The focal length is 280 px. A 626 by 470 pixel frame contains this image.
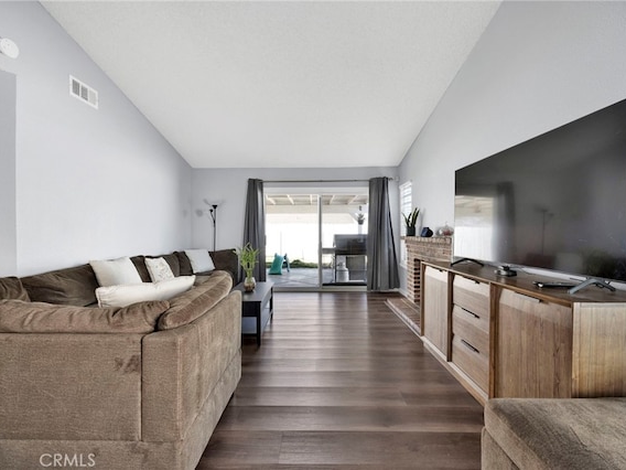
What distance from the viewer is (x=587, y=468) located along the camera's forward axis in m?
0.71

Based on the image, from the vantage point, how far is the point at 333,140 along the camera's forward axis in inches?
181

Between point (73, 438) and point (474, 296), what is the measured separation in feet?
7.52

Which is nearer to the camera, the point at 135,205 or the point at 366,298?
the point at 135,205

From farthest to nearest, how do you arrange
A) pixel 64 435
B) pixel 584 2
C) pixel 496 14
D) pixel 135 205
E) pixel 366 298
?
pixel 366 298
pixel 135 205
pixel 496 14
pixel 584 2
pixel 64 435

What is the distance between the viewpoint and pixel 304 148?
4833 millimetres

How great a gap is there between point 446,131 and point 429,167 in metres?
0.64

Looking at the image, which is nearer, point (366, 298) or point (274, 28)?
point (274, 28)

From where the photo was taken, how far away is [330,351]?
2710 mm

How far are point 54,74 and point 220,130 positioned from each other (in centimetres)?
203

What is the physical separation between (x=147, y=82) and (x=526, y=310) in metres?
4.25

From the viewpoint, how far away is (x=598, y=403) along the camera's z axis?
1.01 metres

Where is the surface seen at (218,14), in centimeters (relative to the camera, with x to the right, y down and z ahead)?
(-84, -195, 249)

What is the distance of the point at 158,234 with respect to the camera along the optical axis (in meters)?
4.37

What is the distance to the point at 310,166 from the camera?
17.9ft

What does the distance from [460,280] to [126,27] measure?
3.72 meters

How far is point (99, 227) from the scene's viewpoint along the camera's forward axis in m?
3.11

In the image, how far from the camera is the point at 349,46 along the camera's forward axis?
2808mm

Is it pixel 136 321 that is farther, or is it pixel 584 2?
pixel 584 2

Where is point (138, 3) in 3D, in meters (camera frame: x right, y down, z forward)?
(-1.50, -1.98, 2.42)

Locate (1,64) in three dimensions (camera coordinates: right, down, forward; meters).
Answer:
(-2.29, -1.25, 2.07)

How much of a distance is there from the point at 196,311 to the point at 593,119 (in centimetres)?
212

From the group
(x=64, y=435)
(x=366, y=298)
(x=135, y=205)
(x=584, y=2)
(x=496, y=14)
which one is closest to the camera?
(x=64, y=435)
